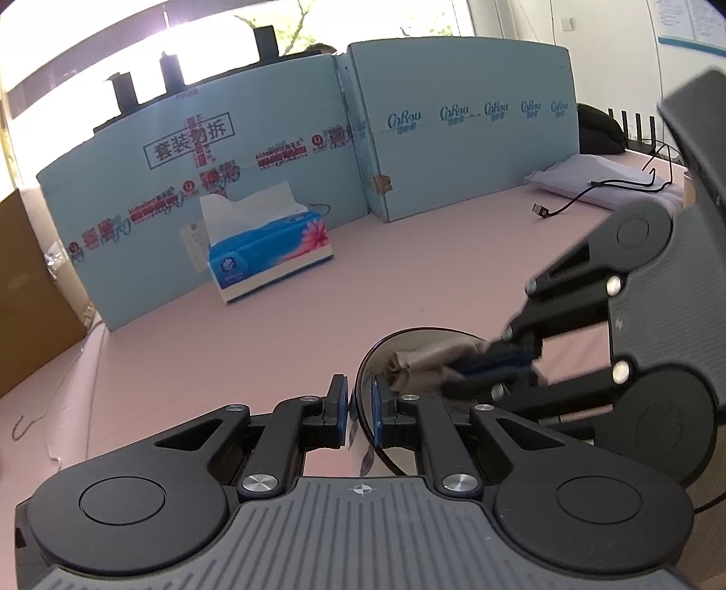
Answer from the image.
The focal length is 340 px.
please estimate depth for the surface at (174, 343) 364 millimeters.
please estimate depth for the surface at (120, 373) 335 millimeters.
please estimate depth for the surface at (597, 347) 226 millimeters.
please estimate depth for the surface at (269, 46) 443 millimeters.
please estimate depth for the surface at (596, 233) 136 millimeters.
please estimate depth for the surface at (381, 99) 413 millimeters.
